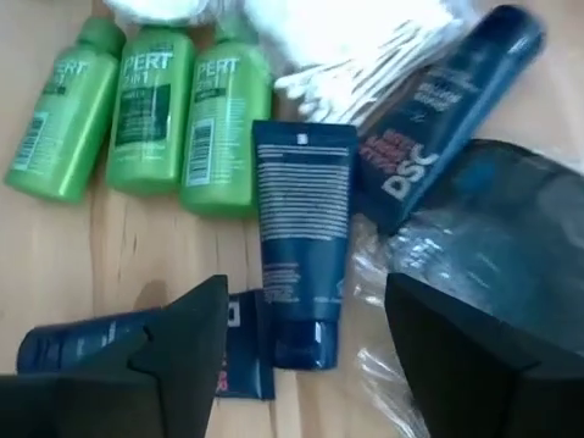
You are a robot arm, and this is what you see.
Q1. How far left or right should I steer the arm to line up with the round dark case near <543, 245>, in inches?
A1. Right 3.4 inches.

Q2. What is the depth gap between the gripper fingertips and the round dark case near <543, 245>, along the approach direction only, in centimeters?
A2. 3.5 centimeters.

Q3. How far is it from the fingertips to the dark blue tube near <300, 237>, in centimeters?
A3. 4.4 centimeters.

